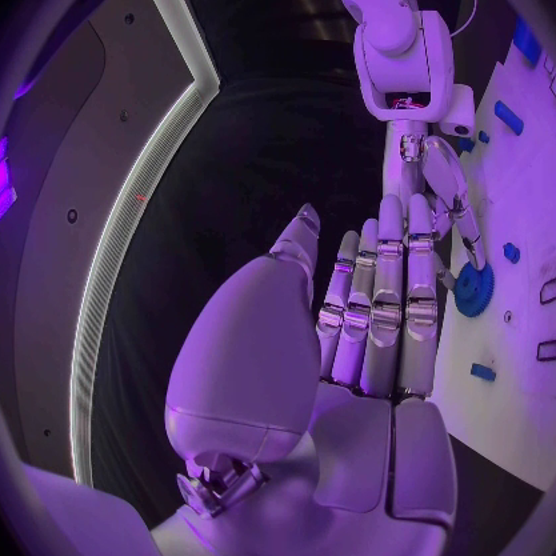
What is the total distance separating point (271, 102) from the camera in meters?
0.81

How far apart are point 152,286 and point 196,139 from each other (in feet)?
2.52

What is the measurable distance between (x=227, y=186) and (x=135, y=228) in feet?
2.57

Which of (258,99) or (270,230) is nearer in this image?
(270,230)

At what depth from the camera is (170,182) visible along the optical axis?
3.168 feet

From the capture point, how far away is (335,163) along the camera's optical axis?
0.60m

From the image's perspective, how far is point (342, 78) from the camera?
68.8 centimetres

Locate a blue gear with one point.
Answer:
[474,292]

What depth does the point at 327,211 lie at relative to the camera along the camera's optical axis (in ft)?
1.86

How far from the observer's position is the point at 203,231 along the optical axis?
736 millimetres

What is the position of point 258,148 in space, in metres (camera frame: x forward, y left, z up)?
(0.741, 0.097, 0.463)

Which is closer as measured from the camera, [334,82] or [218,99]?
[334,82]

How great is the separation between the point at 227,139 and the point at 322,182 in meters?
0.59

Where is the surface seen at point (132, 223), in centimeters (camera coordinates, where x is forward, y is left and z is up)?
(99.1, 98.0, 28.4)

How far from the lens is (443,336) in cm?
19.8

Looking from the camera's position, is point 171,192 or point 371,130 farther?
point 171,192

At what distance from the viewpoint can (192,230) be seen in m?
0.76

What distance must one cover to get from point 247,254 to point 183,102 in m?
1.18
